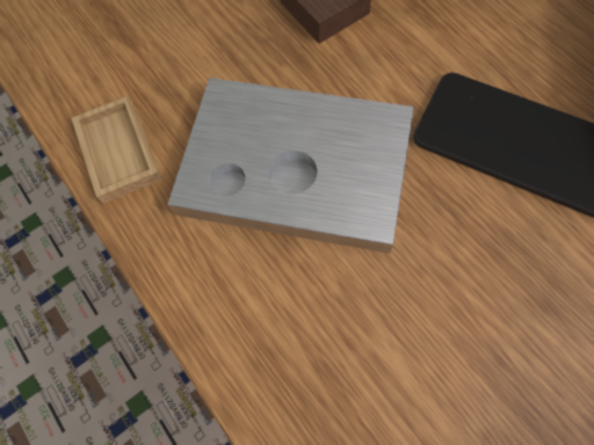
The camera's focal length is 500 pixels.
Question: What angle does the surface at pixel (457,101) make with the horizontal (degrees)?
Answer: About 0°.

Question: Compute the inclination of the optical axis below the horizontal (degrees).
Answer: About 68°.

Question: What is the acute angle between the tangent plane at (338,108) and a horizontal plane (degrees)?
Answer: About 0°.

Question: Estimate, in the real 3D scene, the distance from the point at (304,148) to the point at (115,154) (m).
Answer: About 0.153m.

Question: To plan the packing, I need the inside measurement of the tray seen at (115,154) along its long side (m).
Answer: About 0.068m.

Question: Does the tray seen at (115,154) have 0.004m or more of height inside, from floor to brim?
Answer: Yes.

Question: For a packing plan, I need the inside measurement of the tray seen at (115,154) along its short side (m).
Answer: About 0.039m.

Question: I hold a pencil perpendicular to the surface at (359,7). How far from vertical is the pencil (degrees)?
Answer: About 89°.

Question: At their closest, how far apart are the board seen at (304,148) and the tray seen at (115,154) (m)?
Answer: About 0.018m.

